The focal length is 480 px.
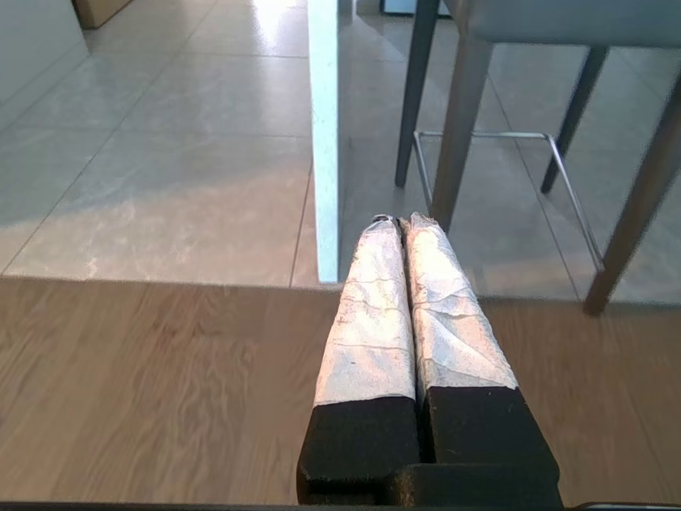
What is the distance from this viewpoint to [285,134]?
4.647 ft

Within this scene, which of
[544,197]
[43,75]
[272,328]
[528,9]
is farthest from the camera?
[43,75]

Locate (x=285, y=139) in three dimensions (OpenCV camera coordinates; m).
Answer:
(-0.156, -0.331, 1.389)

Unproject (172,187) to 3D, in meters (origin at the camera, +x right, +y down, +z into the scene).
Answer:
(-0.418, -0.168, 1.209)

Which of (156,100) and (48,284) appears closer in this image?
(48,284)

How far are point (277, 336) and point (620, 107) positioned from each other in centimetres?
139.9

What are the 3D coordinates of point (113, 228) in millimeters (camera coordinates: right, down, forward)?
(-508, -60, 1093)

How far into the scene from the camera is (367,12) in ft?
7.151

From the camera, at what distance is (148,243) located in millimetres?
1061

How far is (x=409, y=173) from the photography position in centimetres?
127.8

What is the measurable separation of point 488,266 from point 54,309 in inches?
34.28

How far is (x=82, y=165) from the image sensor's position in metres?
1.274

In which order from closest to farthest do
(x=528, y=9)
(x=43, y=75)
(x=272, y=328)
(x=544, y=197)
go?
(x=528, y=9) → (x=272, y=328) → (x=544, y=197) → (x=43, y=75)

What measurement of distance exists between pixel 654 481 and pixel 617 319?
31.8 cm

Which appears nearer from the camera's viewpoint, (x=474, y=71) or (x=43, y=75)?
(x=474, y=71)

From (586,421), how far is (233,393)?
0.586 metres

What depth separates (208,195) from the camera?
3.910ft

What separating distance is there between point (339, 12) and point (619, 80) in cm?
151.4

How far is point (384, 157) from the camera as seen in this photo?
1331mm

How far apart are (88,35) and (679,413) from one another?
2.280 meters

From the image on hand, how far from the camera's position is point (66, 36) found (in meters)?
1.670

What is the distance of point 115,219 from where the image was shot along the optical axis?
1119mm

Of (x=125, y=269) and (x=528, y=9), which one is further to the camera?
(x=125, y=269)
